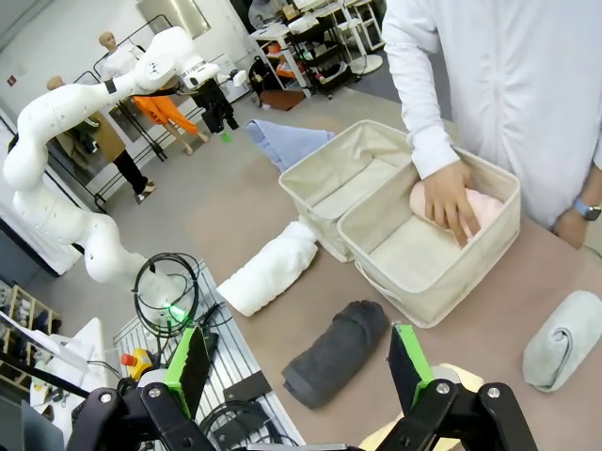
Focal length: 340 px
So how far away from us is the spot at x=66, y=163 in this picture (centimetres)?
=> 349.1 centimetres
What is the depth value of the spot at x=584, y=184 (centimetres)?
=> 46.4 centimetres
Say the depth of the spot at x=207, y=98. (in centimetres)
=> 78.3 centimetres
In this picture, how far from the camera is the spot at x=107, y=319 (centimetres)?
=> 250.7 centimetres
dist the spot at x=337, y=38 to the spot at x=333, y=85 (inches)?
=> 20.1 inches
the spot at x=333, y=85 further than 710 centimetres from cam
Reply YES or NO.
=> NO
